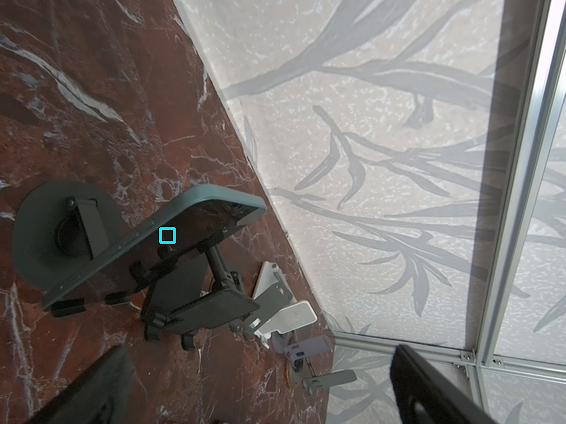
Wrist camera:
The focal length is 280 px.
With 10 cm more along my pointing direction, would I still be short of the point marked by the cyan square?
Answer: No
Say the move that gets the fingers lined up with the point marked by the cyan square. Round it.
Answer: 5 cm left, 1 cm up
